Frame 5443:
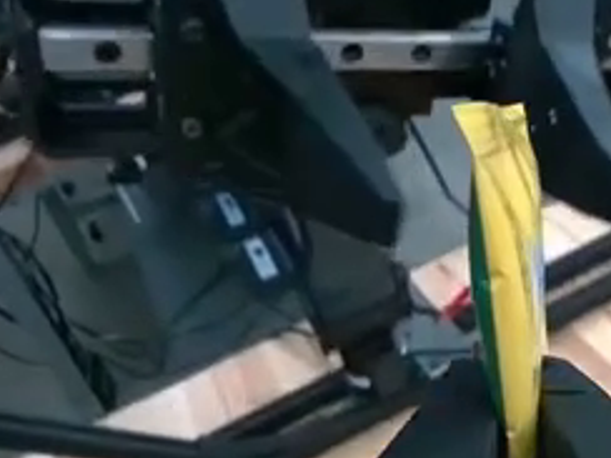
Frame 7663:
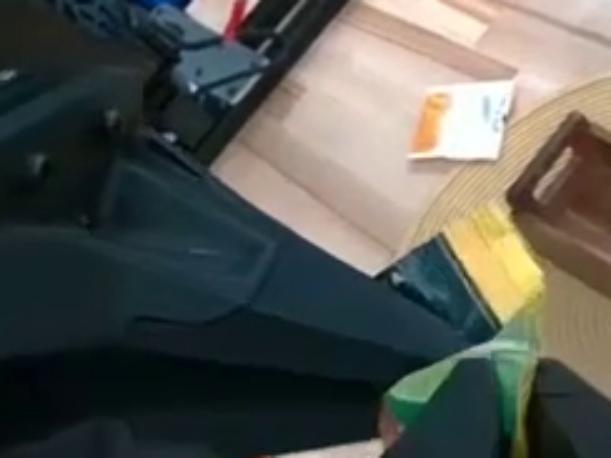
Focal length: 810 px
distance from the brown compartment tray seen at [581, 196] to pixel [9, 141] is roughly 0.43 m
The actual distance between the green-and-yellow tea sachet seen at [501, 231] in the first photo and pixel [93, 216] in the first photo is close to 2.94 m.
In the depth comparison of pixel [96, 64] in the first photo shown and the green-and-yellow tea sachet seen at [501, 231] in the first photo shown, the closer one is the green-and-yellow tea sachet seen at [501, 231] in the first photo shown.
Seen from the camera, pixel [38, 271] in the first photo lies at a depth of 1.77 m.
